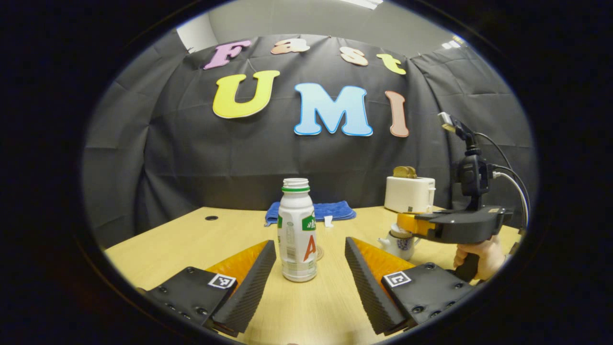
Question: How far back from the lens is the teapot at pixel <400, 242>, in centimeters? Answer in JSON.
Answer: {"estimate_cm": 23.1}

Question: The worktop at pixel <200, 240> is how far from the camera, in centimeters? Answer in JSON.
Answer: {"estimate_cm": 33.3}

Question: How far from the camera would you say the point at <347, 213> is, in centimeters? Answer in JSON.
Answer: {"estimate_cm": 56.6}

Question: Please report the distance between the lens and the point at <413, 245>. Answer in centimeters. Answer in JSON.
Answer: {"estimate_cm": 23.2}

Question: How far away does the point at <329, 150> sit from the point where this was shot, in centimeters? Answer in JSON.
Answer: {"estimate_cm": 66.4}

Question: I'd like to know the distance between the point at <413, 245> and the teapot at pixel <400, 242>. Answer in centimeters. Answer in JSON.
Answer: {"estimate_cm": 4.7}

